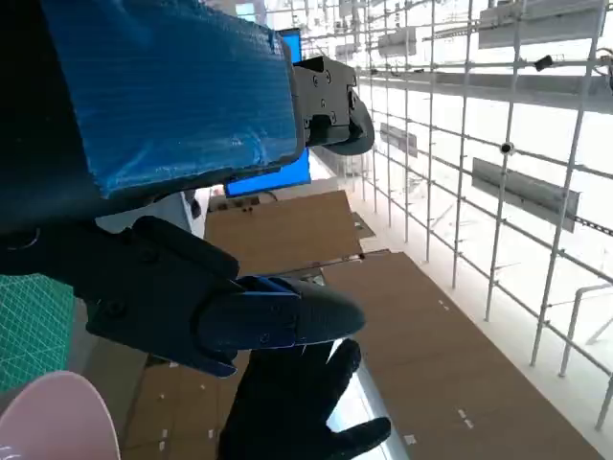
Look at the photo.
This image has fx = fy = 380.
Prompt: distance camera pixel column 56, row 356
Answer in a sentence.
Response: The distance from the camera to pixel column 56, row 356 is 45.7 centimeters.

